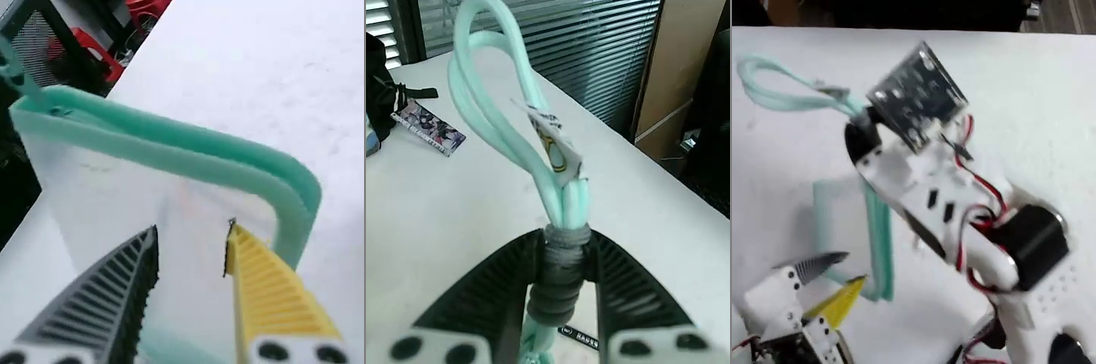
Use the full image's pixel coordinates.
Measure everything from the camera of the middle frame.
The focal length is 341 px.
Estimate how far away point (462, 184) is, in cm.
48.3
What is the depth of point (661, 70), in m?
1.097
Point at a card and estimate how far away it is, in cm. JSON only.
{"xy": [428, 126], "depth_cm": 50.4}
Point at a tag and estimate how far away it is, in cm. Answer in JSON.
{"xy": [554, 148], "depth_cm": 12.5}
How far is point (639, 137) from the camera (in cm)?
126.9
